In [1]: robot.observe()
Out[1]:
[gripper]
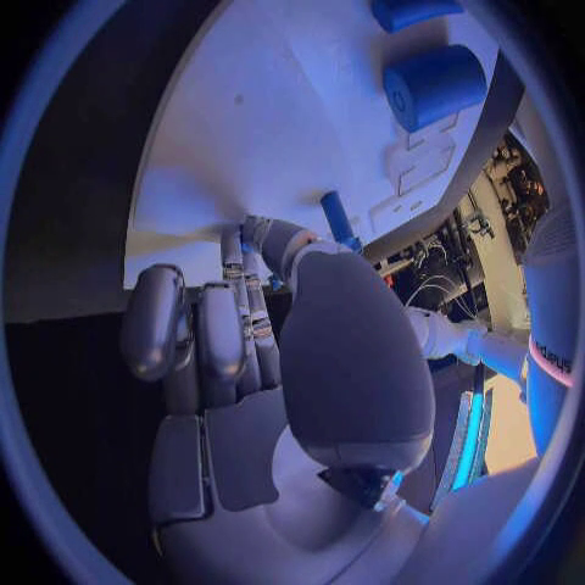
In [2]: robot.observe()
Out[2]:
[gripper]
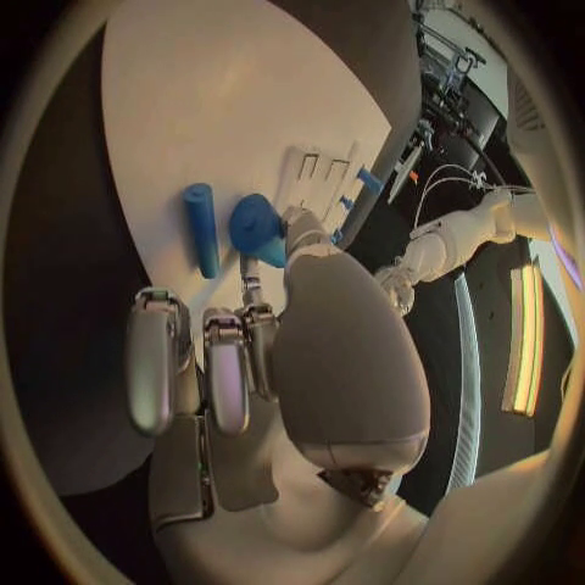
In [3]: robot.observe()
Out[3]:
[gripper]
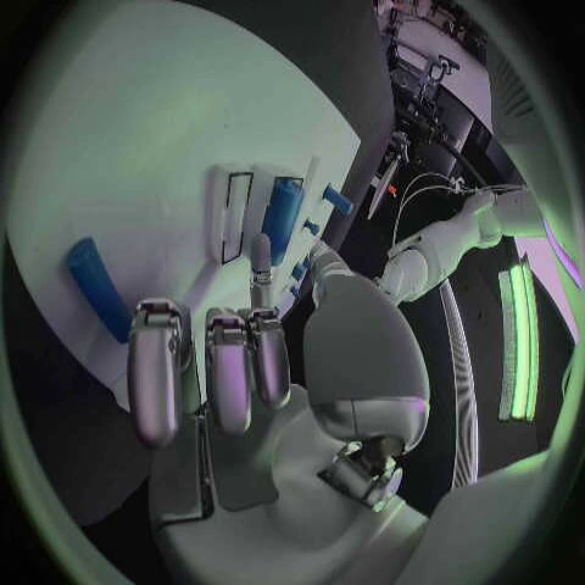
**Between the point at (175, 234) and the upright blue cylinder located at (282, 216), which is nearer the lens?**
point at (175, 234)

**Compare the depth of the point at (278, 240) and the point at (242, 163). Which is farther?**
point at (278, 240)

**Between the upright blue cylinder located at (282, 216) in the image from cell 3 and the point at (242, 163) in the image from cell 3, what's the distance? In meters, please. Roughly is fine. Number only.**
0.04

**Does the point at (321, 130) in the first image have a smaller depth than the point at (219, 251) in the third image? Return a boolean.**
True

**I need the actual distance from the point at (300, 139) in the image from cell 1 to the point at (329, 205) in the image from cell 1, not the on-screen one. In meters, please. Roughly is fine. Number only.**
0.05

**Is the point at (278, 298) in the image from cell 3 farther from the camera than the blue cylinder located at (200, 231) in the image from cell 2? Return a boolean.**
True

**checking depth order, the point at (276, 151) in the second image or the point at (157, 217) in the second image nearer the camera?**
point at (157, 217) in the second image

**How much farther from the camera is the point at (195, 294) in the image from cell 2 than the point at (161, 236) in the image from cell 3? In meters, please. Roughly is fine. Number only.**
0.05

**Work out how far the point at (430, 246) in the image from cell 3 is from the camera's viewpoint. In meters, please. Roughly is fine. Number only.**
0.30

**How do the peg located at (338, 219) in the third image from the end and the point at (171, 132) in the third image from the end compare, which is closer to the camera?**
point at (171, 132) in the third image from the end

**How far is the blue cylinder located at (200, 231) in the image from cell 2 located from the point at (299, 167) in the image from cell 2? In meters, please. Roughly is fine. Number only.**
0.09

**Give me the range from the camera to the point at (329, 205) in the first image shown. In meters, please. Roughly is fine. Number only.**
0.12

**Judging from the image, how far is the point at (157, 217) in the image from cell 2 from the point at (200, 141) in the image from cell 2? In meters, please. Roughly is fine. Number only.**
0.04

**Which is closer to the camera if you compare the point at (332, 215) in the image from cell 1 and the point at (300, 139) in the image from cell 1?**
point at (300, 139) in the image from cell 1

